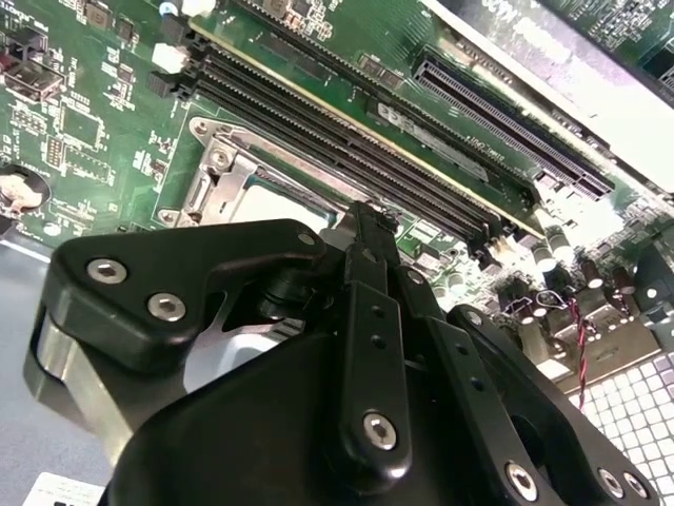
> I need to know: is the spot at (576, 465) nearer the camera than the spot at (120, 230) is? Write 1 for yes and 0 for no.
1
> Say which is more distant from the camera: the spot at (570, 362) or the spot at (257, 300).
The spot at (570, 362) is more distant.
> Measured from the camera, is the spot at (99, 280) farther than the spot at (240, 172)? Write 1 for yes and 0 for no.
0
